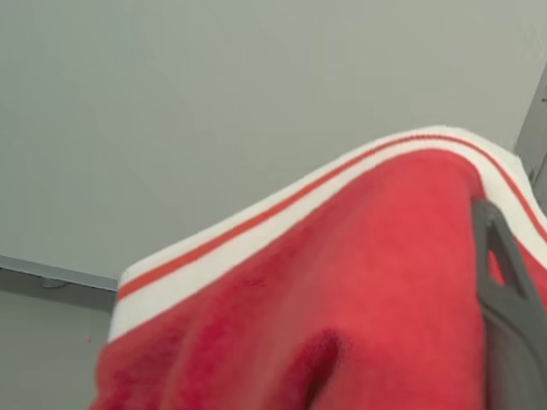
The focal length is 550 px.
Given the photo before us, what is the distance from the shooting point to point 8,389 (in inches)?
30.76

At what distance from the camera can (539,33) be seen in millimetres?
557

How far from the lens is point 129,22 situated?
67.1 centimetres

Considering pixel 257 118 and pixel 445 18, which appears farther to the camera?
pixel 257 118

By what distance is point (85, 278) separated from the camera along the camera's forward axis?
0.86 m

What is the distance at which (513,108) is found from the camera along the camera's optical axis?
0.60 meters

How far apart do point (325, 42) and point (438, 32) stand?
5.05 inches

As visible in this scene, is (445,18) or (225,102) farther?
(225,102)

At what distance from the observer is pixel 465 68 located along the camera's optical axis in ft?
1.96

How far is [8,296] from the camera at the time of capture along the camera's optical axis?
3.045ft

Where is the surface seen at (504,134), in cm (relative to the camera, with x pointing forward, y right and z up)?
(61.5, 27.4, 8.9)

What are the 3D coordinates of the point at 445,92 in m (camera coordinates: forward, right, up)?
(0.615, 0.198, 0.136)

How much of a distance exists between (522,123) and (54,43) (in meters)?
0.54

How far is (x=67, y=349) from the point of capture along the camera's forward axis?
0.85m

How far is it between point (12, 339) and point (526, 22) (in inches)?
30.95

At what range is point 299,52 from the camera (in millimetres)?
638

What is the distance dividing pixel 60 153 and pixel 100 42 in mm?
158

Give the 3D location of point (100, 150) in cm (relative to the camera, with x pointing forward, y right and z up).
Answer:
(75.5, -20.1, 6.7)

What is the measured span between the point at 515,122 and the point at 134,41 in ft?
1.46

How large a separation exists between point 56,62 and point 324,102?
0.999 feet
